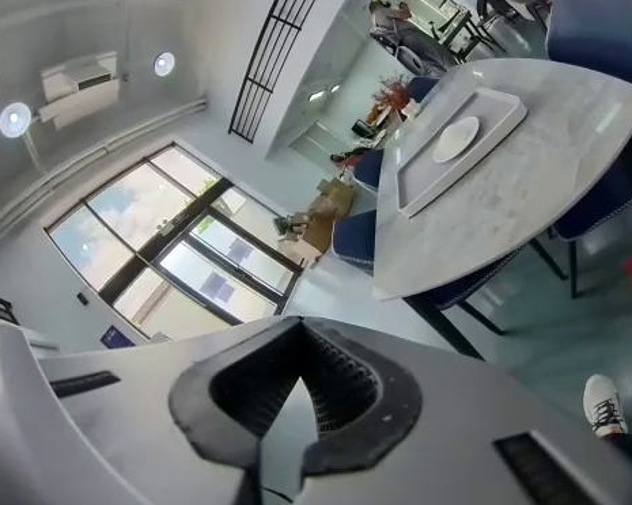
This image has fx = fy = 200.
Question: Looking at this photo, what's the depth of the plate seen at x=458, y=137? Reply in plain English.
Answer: Depth: 0.43 m.

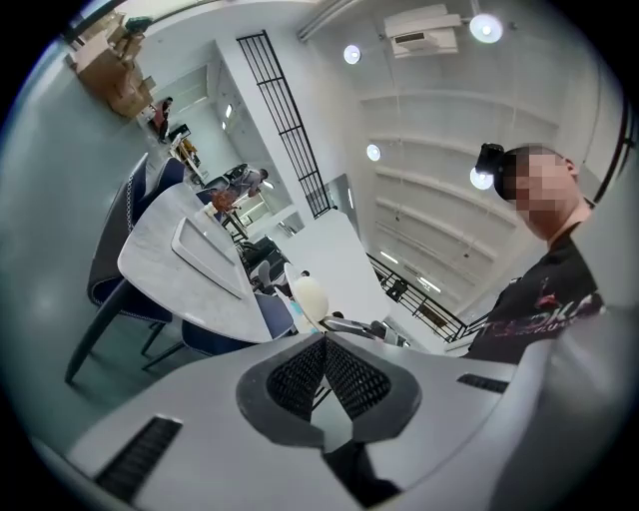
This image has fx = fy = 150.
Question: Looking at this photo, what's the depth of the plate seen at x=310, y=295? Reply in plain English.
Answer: Depth: 0.25 m.

